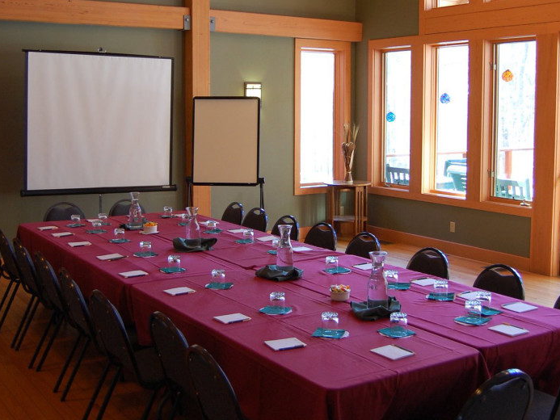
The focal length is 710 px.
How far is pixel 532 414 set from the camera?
3.37m

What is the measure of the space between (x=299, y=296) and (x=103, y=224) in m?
3.31

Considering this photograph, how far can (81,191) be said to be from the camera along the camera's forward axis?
840 cm

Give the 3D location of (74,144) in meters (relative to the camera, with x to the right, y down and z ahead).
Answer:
(-2.41, -0.77, 8.34)

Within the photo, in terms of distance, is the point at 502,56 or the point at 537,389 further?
the point at 502,56

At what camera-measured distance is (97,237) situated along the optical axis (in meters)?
6.24

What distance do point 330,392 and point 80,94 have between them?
641 centimetres

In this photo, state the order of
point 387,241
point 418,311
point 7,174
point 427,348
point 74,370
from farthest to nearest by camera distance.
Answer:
point 387,241 → point 7,174 → point 74,370 → point 418,311 → point 427,348

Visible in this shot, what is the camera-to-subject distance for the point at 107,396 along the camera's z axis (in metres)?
4.08

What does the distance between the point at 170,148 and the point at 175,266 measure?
422 centimetres

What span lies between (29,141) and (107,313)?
15.7 ft

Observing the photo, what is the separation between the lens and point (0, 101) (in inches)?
318

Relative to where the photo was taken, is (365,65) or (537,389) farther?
(365,65)

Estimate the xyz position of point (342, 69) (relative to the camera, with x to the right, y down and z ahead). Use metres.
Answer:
(0.93, -2.08, 10.51)

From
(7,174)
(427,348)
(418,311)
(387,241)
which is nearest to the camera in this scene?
(427,348)

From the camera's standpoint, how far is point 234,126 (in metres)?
8.94

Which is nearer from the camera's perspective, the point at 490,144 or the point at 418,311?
the point at 418,311

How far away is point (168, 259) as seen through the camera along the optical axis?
4.99 metres

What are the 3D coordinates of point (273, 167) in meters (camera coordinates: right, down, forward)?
(-0.09, -0.60, 10.01)

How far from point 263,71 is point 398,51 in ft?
6.38

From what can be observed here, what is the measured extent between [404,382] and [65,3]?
675cm

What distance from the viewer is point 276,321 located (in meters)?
3.69

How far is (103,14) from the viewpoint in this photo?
8413mm
